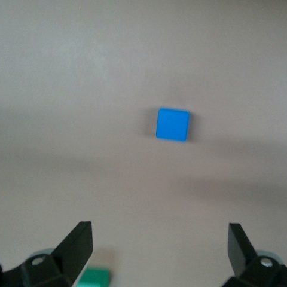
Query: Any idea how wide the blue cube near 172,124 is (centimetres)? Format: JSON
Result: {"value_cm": 5}
